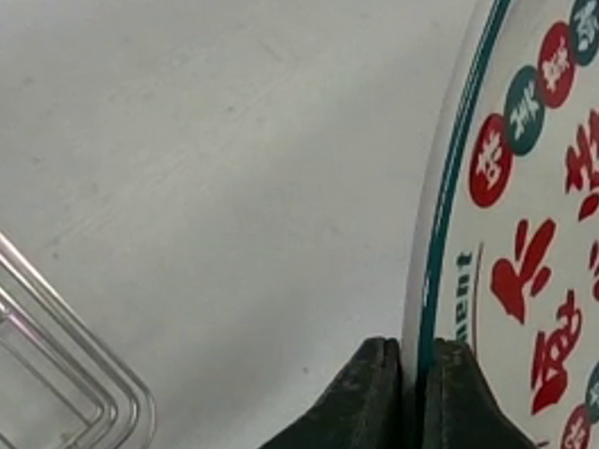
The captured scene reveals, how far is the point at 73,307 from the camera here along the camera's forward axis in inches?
17.98

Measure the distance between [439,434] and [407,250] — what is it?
1.342 ft

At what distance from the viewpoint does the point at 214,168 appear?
486mm

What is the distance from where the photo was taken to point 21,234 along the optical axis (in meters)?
0.46

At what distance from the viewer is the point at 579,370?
215 mm

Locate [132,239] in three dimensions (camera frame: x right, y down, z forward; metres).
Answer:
(-0.082, 0.008, 0.469)

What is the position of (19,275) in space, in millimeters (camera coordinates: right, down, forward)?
(-131, 25, 447)

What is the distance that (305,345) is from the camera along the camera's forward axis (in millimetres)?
481

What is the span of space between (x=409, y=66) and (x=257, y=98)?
9.4cm

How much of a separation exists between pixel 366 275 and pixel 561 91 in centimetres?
31.7

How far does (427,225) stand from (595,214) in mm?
82

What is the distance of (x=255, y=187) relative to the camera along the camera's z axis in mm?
489

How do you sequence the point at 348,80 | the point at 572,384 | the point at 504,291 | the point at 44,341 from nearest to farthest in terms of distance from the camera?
the point at 504,291 < the point at 572,384 < the point at 44,341 < the point at 348,80

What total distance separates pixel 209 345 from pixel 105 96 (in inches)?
5.45

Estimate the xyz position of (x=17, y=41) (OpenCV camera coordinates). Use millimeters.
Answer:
(-138, -90, 473)

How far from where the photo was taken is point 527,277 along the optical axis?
0.610 feet

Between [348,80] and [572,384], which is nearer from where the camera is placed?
[572,384]

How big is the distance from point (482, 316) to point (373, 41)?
1.219ft

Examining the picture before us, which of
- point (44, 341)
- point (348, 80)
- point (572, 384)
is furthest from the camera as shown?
point (348, 80)

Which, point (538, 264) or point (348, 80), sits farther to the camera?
point (348, 80)

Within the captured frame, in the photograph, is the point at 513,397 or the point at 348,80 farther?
the point at 348,80

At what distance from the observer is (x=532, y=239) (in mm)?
186

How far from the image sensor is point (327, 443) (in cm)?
9.9
